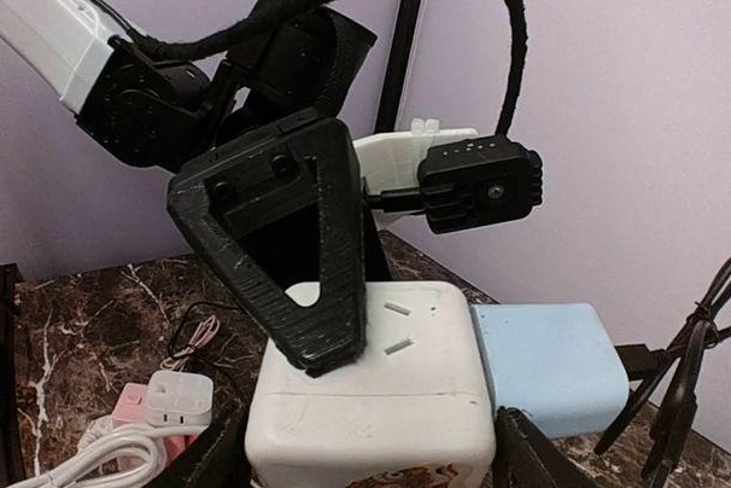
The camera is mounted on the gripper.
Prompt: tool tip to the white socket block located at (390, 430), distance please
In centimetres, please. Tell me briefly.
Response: Measured at the fingertips, my distance to the white socket block located at (390, 430) is 2.1cm.

